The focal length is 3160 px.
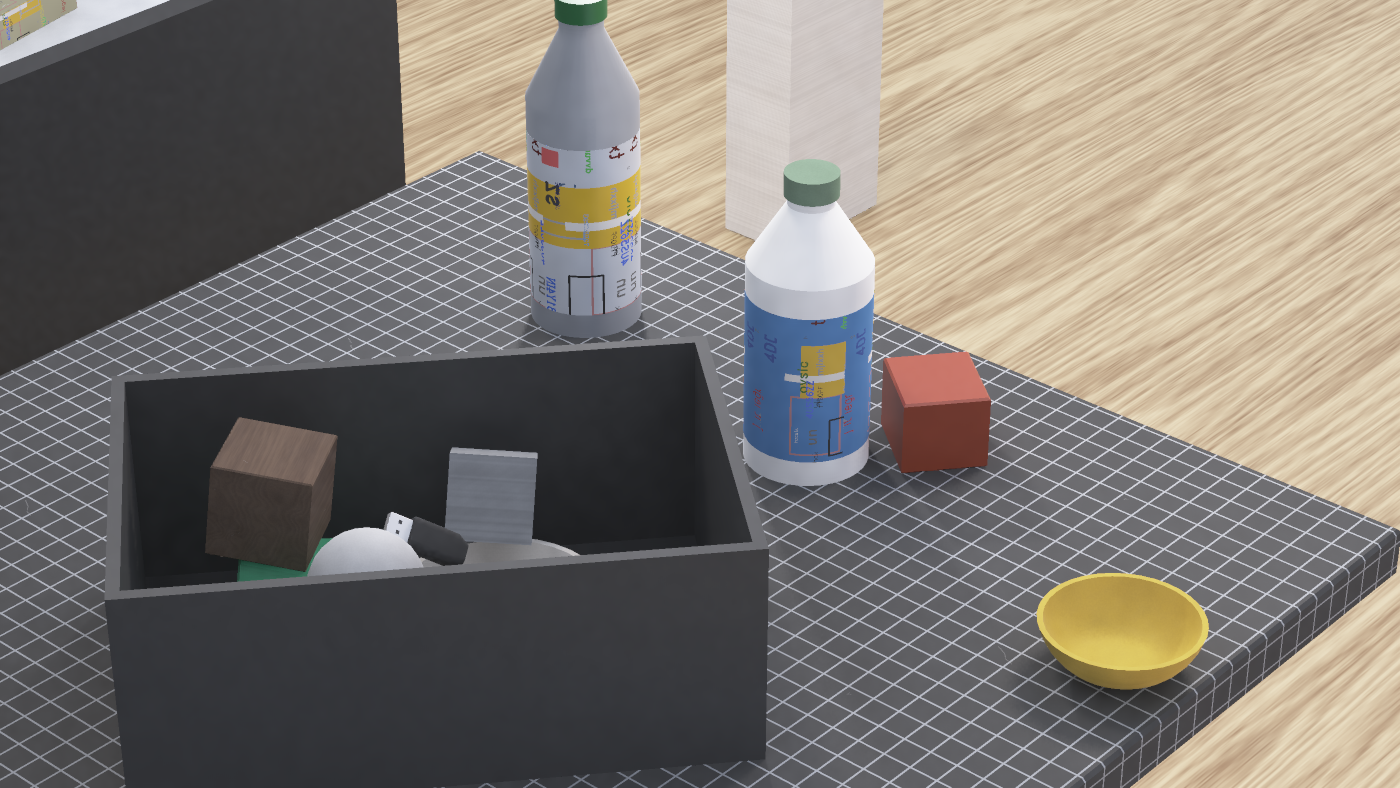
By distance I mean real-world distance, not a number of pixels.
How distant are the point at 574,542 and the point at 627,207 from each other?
250mm

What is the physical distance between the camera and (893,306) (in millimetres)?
3370

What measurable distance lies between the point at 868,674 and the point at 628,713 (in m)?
0.14

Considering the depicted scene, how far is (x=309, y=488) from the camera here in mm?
1514

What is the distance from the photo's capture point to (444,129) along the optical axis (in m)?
3.74

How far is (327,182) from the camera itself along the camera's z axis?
2.10 metres

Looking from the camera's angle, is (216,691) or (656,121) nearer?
(216,691)

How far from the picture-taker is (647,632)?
146.1 cm

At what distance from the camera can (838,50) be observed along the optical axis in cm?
340.8

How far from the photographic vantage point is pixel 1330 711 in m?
2.75

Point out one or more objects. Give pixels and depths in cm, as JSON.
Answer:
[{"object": "bowl", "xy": [1122, 629], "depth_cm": 159.3}, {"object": "cube", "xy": [270, 494], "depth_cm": 151.9}]

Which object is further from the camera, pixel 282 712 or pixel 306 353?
pixel 306 353

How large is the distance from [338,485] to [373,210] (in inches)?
16.08

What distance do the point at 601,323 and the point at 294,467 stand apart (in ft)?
1.20

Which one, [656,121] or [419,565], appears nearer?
[419,565]

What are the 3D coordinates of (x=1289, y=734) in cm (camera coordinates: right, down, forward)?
(50.6, 29.3, 271.9)

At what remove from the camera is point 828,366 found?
1.68 metres

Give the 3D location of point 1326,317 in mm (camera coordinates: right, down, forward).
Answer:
(664, -81, 3352)
